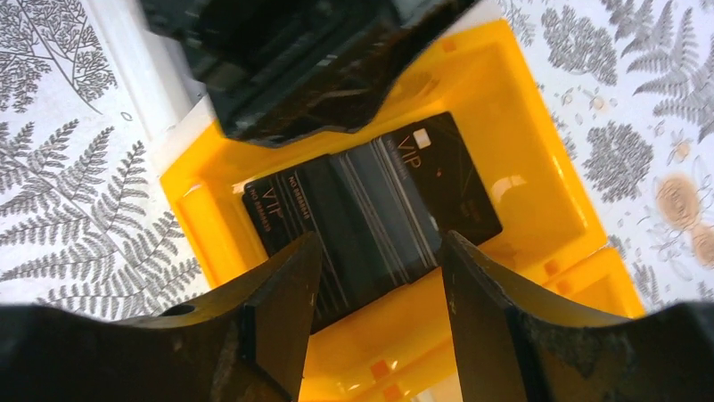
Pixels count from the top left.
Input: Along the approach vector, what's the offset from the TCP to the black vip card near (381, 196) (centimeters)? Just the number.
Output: 6.4
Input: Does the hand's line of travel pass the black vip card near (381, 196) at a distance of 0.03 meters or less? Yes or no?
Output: no
